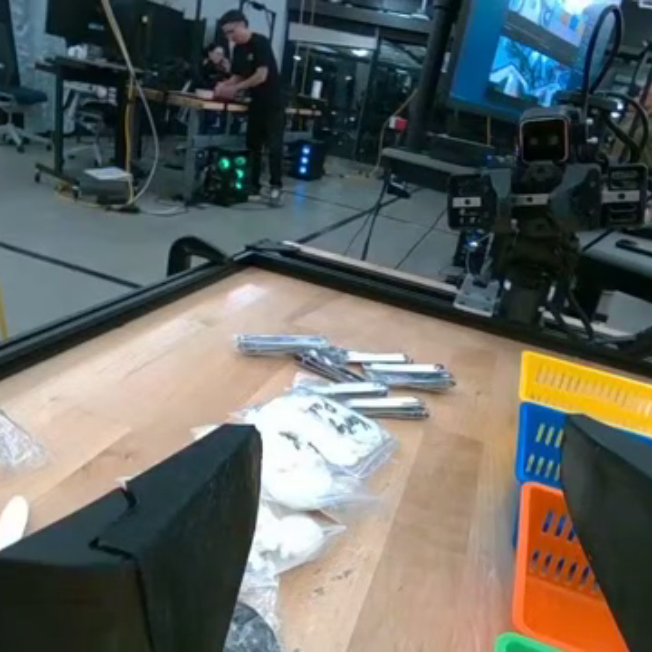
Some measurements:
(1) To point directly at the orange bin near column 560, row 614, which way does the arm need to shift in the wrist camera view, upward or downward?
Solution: down
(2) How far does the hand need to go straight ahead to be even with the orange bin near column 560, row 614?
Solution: approx. 15.8 cm
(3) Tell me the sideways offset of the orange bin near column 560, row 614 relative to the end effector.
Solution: right: 10.5 cm
